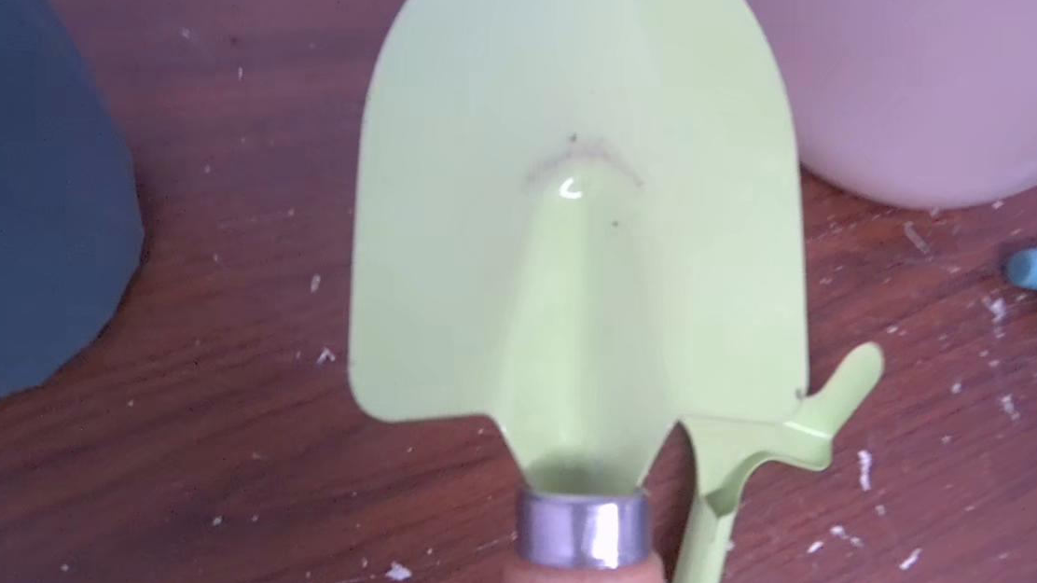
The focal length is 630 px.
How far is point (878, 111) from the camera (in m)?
0.198
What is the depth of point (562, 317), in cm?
9.7
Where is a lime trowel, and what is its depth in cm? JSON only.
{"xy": [576, 281], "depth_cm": 9.8}
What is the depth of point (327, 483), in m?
0.188
